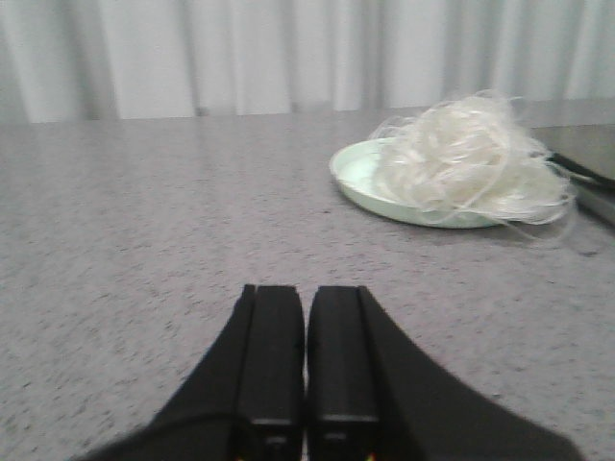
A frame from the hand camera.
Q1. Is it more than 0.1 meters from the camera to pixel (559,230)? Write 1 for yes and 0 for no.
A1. 1

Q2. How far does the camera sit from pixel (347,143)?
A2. 0.565 meters

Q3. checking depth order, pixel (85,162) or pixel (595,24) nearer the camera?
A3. pixel (85,162)

